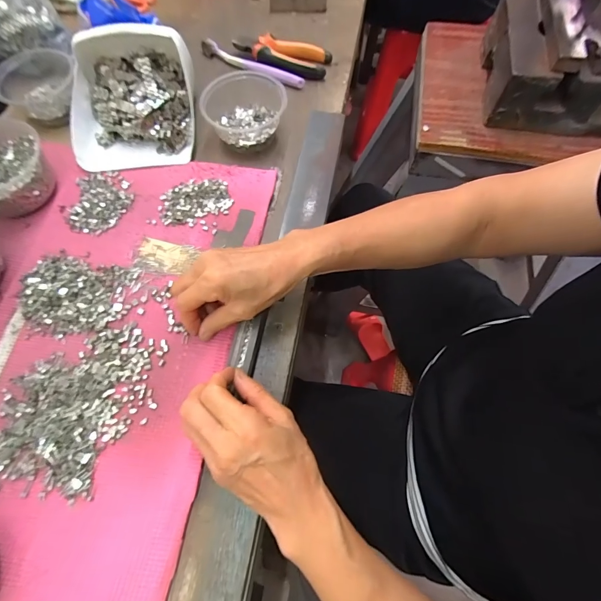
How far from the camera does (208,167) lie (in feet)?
1.425

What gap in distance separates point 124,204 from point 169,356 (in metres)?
0.202

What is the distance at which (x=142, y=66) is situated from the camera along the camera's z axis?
0.427 meters

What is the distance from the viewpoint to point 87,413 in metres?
0.313

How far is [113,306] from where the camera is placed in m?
0.357

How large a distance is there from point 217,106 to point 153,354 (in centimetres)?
34.2

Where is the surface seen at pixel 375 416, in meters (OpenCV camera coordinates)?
(0.112, 0.174, 0.516)

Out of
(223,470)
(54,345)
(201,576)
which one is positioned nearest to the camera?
(223,470)

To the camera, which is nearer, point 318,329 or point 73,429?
point 73,429

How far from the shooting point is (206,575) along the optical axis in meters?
0.279

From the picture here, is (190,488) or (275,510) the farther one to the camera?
(190,488)

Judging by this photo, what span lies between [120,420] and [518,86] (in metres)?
0.625

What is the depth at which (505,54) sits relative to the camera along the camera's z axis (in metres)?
0.498

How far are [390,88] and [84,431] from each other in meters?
1.387

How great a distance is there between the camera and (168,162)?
1.454 ft

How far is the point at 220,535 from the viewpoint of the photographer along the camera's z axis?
0.951 feet

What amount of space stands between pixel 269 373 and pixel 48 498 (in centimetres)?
22.0

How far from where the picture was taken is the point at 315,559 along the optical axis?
0.245 meters

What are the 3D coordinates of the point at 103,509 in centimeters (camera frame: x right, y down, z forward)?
(-17.1, 18.1, 28.8)

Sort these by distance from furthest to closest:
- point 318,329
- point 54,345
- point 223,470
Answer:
point 318,329, point 54,345, point 223,470

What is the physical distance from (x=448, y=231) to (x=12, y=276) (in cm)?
46.9

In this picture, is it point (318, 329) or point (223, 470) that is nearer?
point (223, 470)

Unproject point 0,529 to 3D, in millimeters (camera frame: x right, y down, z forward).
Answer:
(-256, 195, 281)
